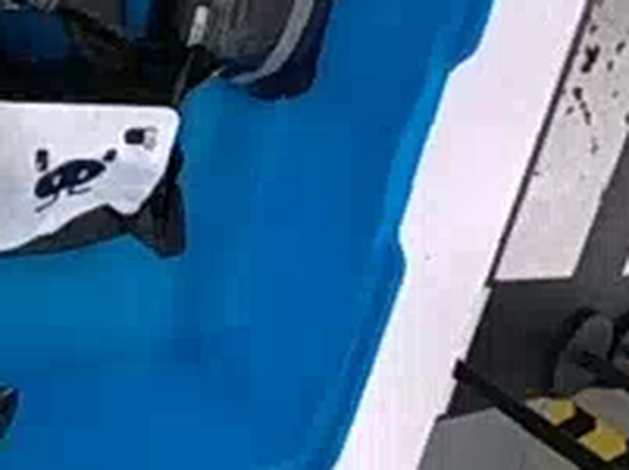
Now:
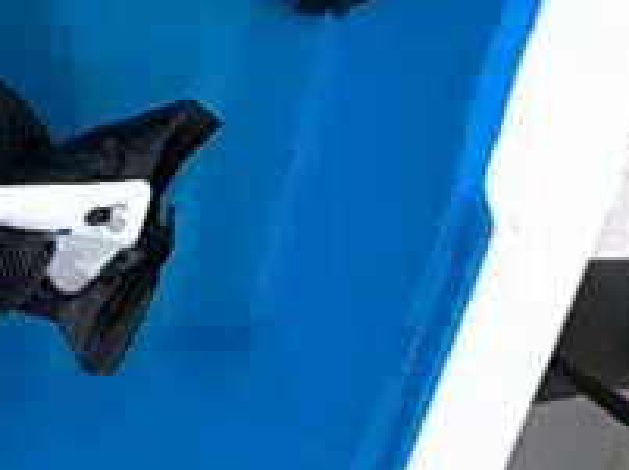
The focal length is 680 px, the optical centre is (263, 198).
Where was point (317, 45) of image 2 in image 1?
[271, 118]
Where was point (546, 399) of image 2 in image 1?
[459, 413]
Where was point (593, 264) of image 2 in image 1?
[501, 285]
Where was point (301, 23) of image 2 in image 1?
[259, 101]
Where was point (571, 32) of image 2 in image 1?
[467, 104]
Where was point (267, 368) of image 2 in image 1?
[229, 377]
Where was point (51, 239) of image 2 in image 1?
moved
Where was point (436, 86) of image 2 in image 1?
[364, 157]
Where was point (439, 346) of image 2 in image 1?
[367, 354]
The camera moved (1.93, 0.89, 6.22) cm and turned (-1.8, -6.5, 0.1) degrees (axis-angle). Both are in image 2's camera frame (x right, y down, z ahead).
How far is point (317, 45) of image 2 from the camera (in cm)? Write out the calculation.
Match in image 1: (271, 118)
Lens distortion: small
With the camera's turn undone = (271, 118) rotated by (1.8, 6.5, -0.1) degrees = (349, 95)
Parallax in y = 95 - 45 = 50 px
Pixels from centre = 95 - 198 = -103 px
Depth = (focal length × move down - pixels from centre × move ahead) / parallax = (680 × 0.89 - (-103) × 6.22) / 50 = (605.2 - (-640.66)) / 50 = 1245.86 / 50 = 24.9 cm
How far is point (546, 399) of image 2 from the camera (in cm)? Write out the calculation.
Match in image 1: (459, 413)
Lens distortion: small
With the camera's turn undone = (459, 413) rotated by (1.8, 6.5, -0.1) degrees = (544, 397)
Parallax in x = 544 - 546 = -2 px, too small to triangulate
Estimated depth ≈ 191.3 cm
